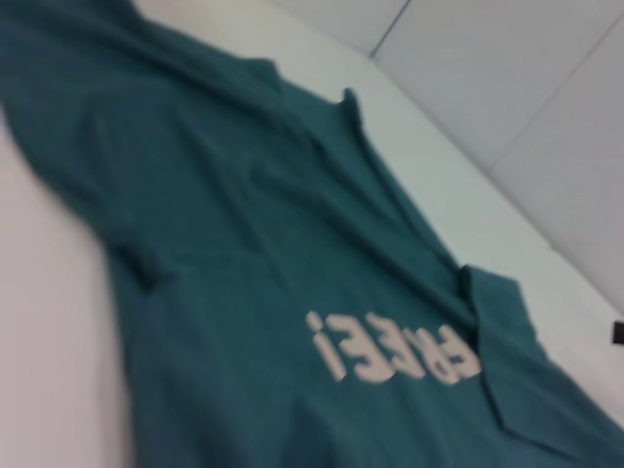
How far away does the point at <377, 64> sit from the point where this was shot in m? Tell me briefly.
Somewhere near 1.285 metres.

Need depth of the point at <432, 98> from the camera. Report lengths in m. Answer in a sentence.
It's about 1.180 metres away.

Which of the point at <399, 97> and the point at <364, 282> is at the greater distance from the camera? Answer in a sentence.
The point at <399, 97> is more distant.

